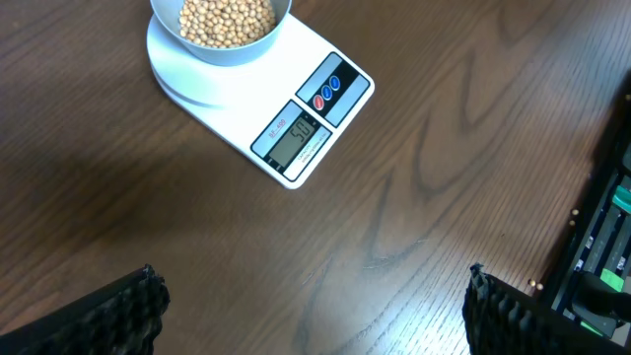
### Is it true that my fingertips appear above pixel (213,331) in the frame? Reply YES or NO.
YES

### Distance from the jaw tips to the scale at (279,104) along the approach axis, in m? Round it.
0.25 metres

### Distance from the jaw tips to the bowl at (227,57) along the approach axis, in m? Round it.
0.23 metres

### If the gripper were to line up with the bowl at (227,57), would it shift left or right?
left

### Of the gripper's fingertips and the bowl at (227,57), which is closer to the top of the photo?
the bowl at (227,57)

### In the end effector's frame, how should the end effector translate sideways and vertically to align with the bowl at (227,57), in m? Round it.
0.08 metres to the left, 0.04 metres up

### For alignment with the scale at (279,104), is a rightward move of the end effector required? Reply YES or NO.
NO

